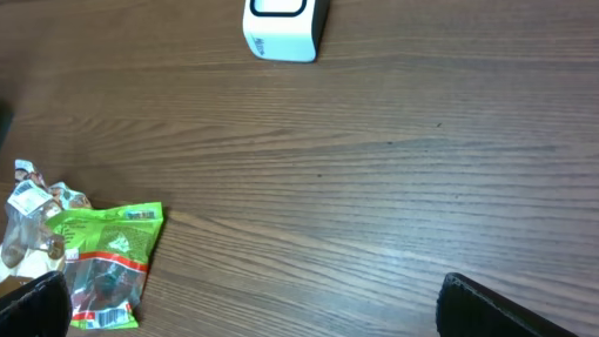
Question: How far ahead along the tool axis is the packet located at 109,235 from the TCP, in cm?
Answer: 31.3 cm forward.

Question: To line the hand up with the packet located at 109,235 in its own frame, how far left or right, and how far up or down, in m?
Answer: The gripper should go 0.177 m to the left and 0.217 m down.

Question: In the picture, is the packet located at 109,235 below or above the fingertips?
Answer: In the picture, the packet located at 109,235 is above the fingertips.

